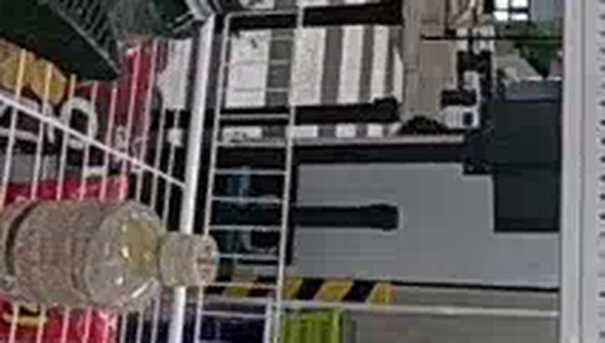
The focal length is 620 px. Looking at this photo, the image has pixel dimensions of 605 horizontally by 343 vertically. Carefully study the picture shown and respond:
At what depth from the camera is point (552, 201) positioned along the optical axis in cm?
145.5

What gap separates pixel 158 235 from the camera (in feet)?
1.191

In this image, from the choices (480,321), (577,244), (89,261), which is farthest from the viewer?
(480,321)

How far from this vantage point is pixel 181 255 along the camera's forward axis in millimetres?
342

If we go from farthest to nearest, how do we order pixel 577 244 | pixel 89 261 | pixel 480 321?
pixel 480 321 → pixel 577 244 → pixel 89 261

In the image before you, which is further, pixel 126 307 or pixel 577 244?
pixel 577 244

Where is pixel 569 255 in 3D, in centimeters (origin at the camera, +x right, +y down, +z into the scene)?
(21.8, 6.8, 48.3)

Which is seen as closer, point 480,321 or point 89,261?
point 89,261

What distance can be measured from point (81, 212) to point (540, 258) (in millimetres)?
2011

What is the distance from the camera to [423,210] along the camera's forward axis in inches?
89.78

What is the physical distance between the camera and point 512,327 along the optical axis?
2.015m

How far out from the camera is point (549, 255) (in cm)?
209.8

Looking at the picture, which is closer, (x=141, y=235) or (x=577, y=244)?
(x=141, y=235)

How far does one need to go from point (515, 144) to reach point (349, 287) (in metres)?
0.999

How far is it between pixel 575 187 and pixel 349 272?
1846mm

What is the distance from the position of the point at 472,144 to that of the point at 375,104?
0.448m

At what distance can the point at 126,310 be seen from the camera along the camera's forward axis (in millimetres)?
364

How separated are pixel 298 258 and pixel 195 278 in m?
2.066

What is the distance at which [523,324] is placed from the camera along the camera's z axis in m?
2.005

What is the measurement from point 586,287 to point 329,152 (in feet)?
3.614

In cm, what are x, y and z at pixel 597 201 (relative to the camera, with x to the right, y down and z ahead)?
(24.2, 2.4, 48.6)

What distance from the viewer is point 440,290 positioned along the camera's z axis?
2146 millimetres

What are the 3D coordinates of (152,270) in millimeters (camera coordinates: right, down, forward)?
(-84, 56, 356)
